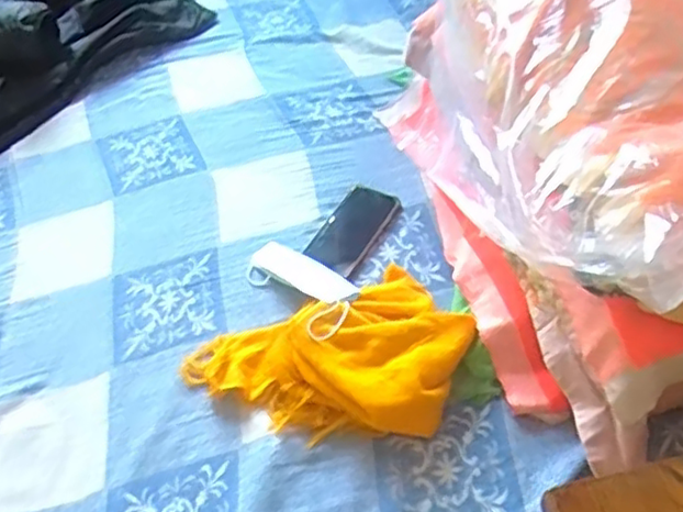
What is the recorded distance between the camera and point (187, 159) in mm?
1155

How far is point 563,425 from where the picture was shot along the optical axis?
0.788m

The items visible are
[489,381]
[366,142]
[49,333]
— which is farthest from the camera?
[366,142]

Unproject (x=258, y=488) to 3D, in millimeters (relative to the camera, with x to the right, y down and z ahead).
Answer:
(-89, 250, 773)

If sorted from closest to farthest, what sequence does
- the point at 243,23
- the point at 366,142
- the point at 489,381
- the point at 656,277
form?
the point at 656,277, the point at 489,381, the point at 366,142, the point at 243,23

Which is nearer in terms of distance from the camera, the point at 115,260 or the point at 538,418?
the point at 538,418

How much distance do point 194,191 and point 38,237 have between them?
243 millimetres

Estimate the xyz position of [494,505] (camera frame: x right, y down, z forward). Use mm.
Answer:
(159, 259, 743)

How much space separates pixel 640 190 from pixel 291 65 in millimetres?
775

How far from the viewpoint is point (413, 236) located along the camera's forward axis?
1.002 meters

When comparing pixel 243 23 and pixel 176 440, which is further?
pixel 243 23

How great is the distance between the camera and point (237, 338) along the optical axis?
2.952 ft

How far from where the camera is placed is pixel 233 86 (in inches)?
49.46

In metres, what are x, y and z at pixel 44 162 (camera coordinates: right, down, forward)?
(-0.490, -0.155, 1.185)

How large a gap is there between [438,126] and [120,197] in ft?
1.644

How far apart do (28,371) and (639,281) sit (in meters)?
0.730

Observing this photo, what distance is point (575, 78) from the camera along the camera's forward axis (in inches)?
29.91

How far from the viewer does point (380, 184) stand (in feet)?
3.516

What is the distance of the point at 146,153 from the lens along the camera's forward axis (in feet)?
3.849

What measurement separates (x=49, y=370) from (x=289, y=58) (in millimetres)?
698

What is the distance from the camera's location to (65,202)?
111.9 centimetres

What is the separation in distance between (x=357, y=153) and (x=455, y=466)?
0.528 m

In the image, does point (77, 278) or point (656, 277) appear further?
point (77, 278)
